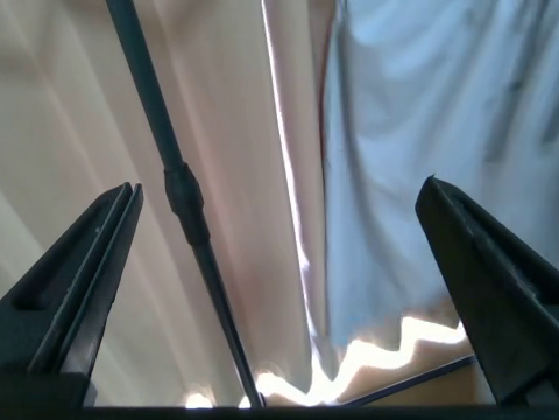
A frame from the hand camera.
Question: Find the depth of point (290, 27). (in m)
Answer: Maybe 0.453 m.

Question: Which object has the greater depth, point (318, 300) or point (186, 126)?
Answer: It would be point (318, 300).

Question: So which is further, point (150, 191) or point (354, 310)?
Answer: I'd go with point (354, 310).

